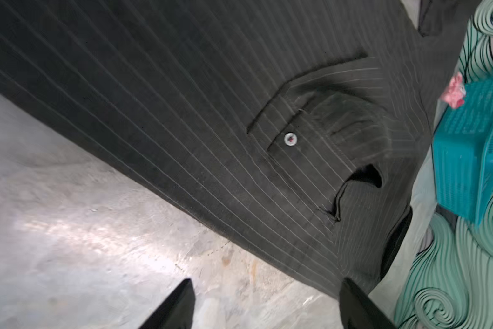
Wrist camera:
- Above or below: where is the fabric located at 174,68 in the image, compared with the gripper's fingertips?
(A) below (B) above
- B
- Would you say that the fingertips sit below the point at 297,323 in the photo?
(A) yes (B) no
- B
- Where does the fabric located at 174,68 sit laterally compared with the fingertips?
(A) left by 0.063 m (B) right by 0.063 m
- A
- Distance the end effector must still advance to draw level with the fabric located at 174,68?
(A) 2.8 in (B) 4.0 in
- B
